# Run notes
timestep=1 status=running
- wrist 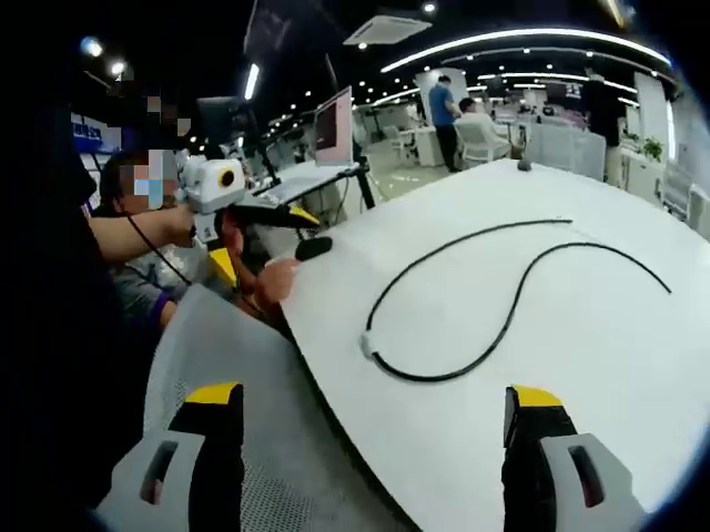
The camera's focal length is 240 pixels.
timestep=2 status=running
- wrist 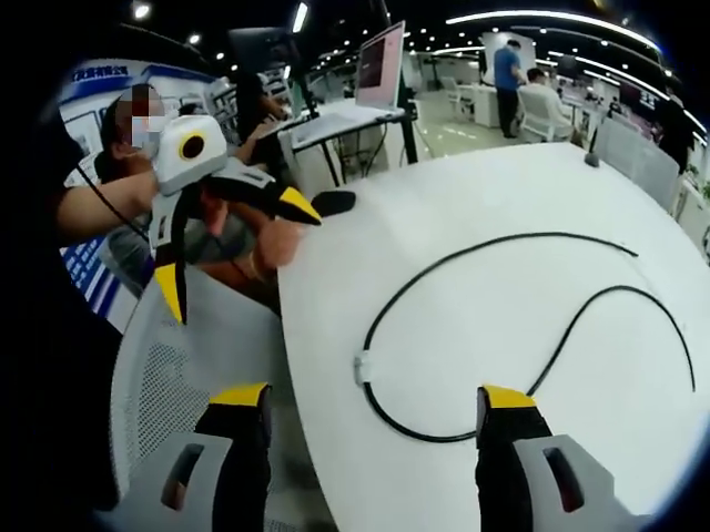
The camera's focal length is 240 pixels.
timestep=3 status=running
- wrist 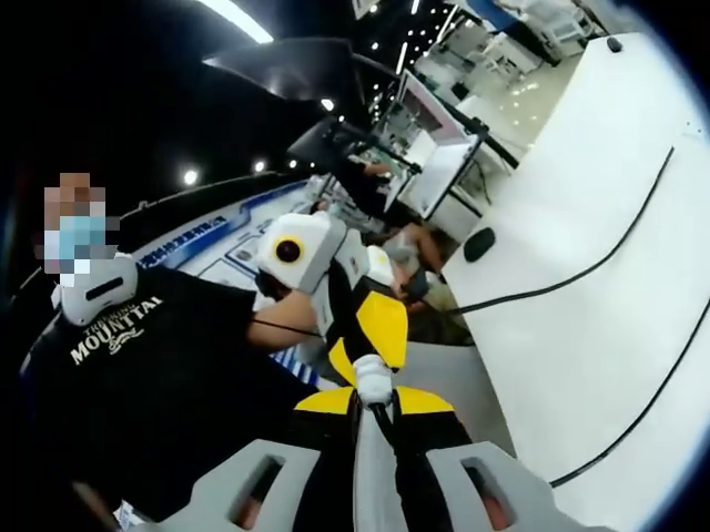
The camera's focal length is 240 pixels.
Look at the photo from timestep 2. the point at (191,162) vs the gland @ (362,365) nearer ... The point at (191,162)
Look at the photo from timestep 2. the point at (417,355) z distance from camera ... 23.1 cm
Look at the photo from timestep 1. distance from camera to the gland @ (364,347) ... 30.1 cm
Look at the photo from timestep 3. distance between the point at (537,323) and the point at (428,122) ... 64.5 cm
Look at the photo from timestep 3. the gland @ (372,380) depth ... 11.0 cm
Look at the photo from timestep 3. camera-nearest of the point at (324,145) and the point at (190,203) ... The point at (324,145)
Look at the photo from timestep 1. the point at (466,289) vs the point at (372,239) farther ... The point at (372,239)
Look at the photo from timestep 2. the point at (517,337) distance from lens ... 21.3 cm
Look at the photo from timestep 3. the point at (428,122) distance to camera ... 60.5 cm
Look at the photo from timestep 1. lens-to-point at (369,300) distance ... 37.1 cm
